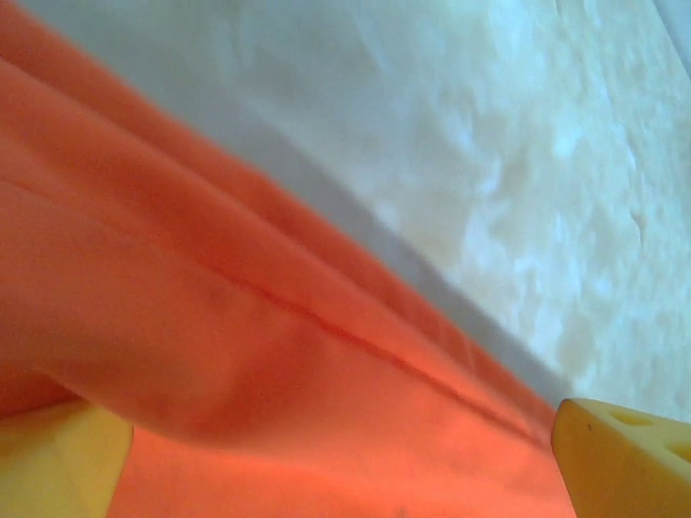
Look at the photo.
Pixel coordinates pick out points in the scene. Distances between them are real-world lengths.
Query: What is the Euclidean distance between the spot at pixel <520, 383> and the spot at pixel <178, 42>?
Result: Approximately 20.2 centimeters
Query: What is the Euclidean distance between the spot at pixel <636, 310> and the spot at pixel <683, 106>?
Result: Approximately 14.3 centimeters
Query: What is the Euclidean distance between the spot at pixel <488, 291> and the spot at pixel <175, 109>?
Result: Approximately 14.8 centimeters
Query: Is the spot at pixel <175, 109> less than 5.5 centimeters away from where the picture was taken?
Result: No
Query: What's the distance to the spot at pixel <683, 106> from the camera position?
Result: Approximately 28.4 centimeters
